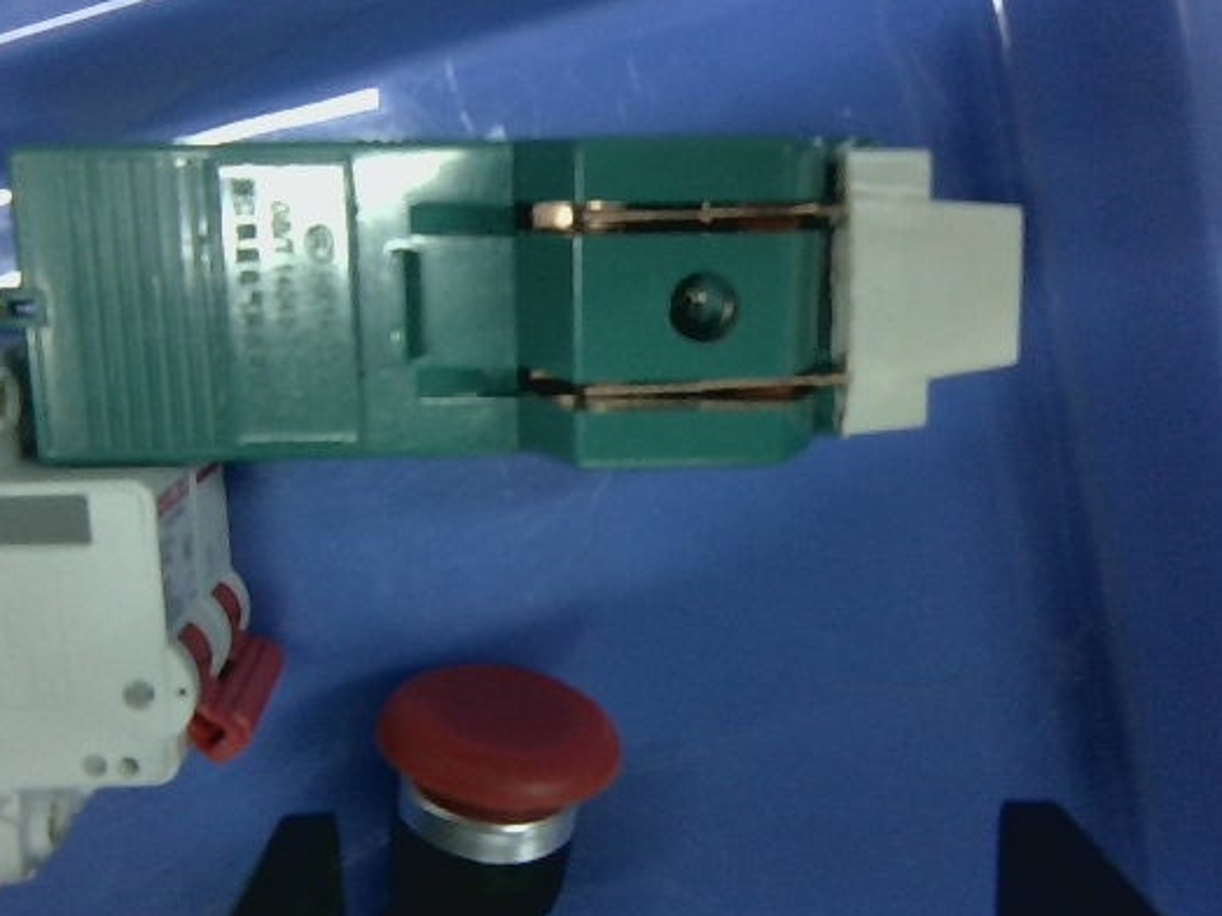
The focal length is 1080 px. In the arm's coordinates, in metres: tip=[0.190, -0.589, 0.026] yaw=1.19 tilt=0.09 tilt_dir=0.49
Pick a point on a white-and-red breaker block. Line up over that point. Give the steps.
White-and-red breaker block: at (10, 653)
Going straight down, the gripper lands at: (631, 723)
Offset right in the picture: about -0.089 m
Offset up in the picture: about 0.032 m
Picture right, in the arm's axes = (cos(yaw), sin(yaw)) = (cos(1.19), sin(1.19)) = (0.372, 0.928)
Picture up, in the arm's axes = (-sin(yaw), cos(yaw)) = (-0.928, 0.372)
Move = offset right * picture right + offset up * picture up = -0.089 * (0.372, 0.928) + 0.032 * (-0.928, 0.372) = (-0.063, -0.071) m
Target = tip + move = (0.190, -0.589) + (-0.063, -0.071) = (0.127, -0.660) m
Length of the move = sqrt((-0.063)^2 + (-0.071)^2) = 0.095 m
Lined up before moving (within 0.02 m)? 0.095 >= 0.02, so no
